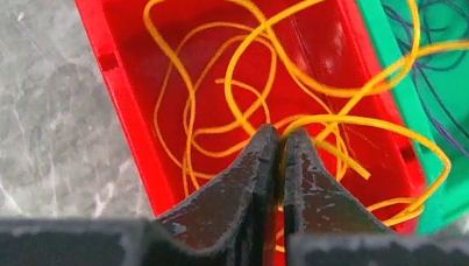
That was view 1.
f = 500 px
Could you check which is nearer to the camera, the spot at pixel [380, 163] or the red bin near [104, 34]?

Between the spot at pixel [380, 163] and the red bin near [104, 34], the one more in the foreground is the red bin near [104, 34].

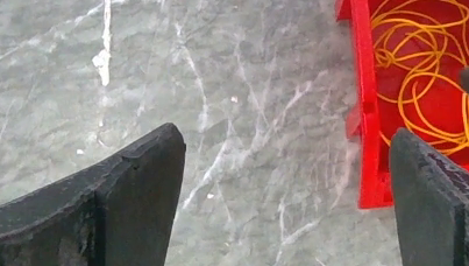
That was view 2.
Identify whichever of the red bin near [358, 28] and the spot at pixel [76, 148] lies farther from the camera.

Between the spot at pixel [76, 148] and the red bin near [358, 28], the one that lies farther from the camera is the spot at pixel [76, 148].

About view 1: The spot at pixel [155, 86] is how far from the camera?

The z-distance from the camera to the spot at pixel [155, 86] is 297mm.

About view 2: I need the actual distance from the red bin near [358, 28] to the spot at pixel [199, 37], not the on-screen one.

The red bin near [358, 28] and the spot at pixel [199, 37] are 135mm apart.

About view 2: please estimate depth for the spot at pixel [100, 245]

The spot at pixel [100, 245] lies at roughly 97mm from the camera.

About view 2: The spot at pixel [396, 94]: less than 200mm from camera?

no

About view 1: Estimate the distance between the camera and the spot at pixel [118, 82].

The spot at pixel [118, 82] has a depth from the camera of 220mm.

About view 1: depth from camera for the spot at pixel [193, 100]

In camera coordinates, the spot at pixel [193, 100] has a depth of 296mm.

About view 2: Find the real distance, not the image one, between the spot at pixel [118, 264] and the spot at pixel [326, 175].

Measured point to point, the spot at pixel [118, 264] and the spot at pixel [326, 175] are 264mm apart.

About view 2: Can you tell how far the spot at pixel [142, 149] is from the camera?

Seen from the camera, the spot at pixel [142, 149] lies at a depth of 123mm.

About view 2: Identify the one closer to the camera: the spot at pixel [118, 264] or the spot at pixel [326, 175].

Of the spot at pixel [118, 264] and the spot at pixel [326, 175], the one in front from the camera's view is the spot at pixel [118, 264].

